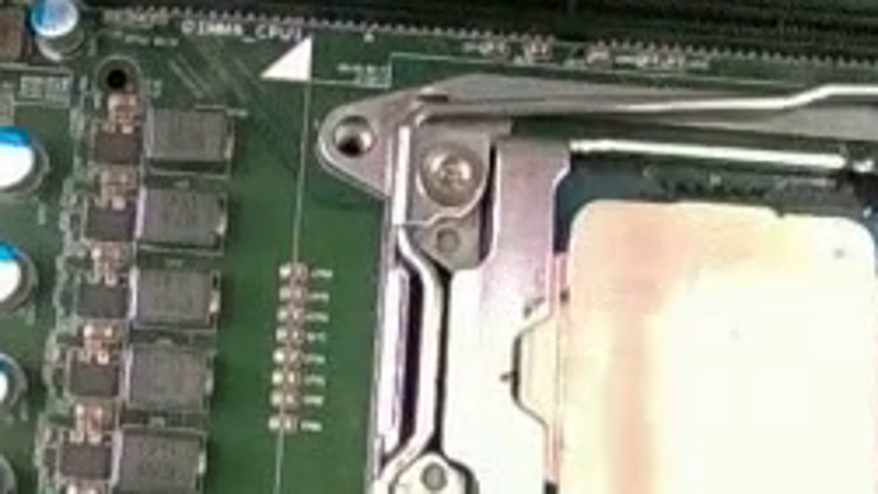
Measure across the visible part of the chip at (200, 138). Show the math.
Real size ≈ 1.1 cm
Edge pixels: (145, 138), (232, 138)
Apparent size = 232 − 145 = 87 px
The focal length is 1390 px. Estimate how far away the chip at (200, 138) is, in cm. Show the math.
Depth = focal length × real size ÷ apparent size = 1390 × 1.1 ÷ 87 = 17.6 cm
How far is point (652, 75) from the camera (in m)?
0.185
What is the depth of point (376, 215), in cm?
18.4
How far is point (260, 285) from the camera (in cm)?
18.3
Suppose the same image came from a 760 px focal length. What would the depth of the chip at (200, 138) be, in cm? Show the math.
Depth = focal length × real size ÷ apparent size = 760 × 1.1 ÷ 87 = 9.6 cm
